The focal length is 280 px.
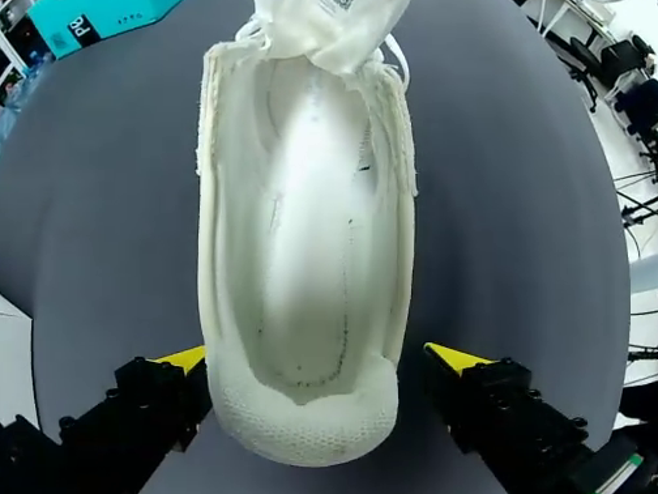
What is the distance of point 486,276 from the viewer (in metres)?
0.18

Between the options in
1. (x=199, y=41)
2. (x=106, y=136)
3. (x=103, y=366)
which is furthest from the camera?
(x=199, y=41)

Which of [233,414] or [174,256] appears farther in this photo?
[174,256]

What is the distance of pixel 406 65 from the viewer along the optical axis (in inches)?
8.70

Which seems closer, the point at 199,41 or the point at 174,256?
the point at 174,256

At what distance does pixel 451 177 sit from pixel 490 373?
0.542ft

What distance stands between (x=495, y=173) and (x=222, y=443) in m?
0.30

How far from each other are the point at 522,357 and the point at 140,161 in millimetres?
347

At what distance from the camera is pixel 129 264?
0.16 metres

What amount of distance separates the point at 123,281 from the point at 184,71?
209 mm

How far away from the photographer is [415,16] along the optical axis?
261 millimetres

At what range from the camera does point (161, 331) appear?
154mm

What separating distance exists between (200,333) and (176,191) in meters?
0.10

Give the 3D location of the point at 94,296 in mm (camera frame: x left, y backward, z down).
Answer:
(180, -153, 39)

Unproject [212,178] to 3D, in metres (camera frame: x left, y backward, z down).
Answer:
(0.038, -0.082, -0.022)

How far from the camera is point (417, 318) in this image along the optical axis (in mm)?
168

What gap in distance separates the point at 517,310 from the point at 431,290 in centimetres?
8.1

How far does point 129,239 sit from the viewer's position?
16.6cm

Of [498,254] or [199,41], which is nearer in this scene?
[498,254]

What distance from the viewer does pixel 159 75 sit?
0.679 feet

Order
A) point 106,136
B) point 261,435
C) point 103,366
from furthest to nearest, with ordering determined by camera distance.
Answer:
point 106,136
point 103,366
point 261,435

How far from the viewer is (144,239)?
0.17 meters

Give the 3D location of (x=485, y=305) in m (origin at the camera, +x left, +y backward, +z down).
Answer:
(-0.113, -0.173, 0.042)
